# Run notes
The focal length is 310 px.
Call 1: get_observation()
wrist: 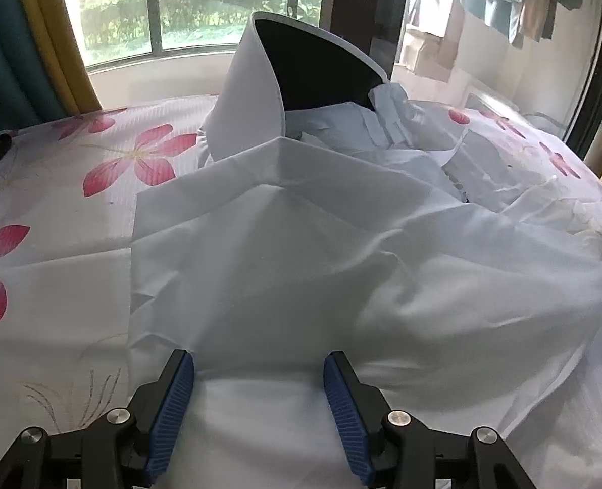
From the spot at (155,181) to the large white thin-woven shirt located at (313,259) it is 129 mm.
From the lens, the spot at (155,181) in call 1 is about 189 mm away.
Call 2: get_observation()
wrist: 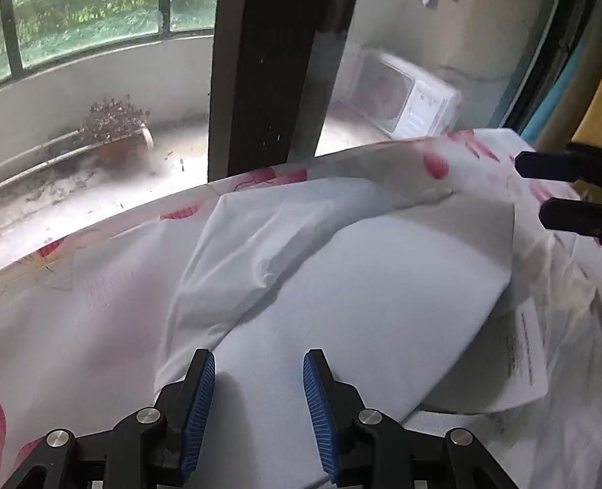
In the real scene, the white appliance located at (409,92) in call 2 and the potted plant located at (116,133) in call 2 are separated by 1608 mm, point to point.
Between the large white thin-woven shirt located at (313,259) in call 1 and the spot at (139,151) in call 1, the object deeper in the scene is the spot at (139,151) in call 1.
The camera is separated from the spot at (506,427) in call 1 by 104 mm.
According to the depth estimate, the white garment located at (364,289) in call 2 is 172 mm from the camera.
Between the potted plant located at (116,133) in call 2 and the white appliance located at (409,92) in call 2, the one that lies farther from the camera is the white appliance.
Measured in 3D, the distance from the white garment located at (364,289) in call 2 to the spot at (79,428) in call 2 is 159 mm.
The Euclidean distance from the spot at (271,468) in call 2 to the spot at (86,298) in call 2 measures 115 mm.
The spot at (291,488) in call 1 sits 79 mm from the camera.
